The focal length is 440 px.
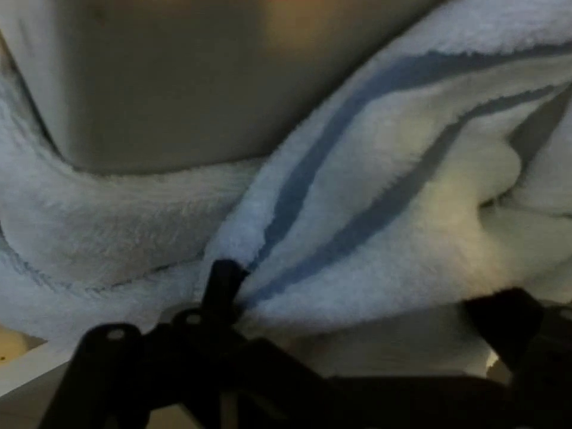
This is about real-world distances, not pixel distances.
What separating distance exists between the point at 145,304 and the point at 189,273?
0.020 m

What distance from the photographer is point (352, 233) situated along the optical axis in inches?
4.49

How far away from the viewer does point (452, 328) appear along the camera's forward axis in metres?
0.143

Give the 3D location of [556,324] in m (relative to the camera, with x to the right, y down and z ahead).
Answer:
(0.069, 0.028, 0.115)

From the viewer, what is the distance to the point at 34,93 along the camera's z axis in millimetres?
91

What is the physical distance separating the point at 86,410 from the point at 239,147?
7.2cm

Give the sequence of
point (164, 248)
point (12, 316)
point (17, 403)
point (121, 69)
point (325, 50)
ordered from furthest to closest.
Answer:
point (17, 403) > point (12, 316) > point (164, 248) > point (325, 50) > point (121, 69)

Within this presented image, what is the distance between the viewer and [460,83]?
104 mm

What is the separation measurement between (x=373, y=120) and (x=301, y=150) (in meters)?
0.022

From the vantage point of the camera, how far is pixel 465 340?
14.6cm

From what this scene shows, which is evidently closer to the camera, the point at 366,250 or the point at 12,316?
the point at 366,250

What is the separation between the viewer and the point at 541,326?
0.113 metres

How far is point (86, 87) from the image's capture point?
80 mm

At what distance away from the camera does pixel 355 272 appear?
4.44 inches

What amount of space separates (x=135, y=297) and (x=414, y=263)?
0.323ft

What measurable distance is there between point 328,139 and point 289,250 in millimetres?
32

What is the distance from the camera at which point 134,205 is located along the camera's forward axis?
0.109 meters

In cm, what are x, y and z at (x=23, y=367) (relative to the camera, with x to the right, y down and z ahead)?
(-12.0, 7.0, 19.5)

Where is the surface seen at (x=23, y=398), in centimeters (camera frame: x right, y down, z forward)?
(-11.9, 8.3, 19.3)

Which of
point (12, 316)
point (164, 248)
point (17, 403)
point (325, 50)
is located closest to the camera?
point (325, 50)

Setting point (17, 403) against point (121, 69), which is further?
point (17, 403)

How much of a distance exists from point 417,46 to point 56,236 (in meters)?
0.102

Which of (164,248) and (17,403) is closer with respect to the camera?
(164,248)
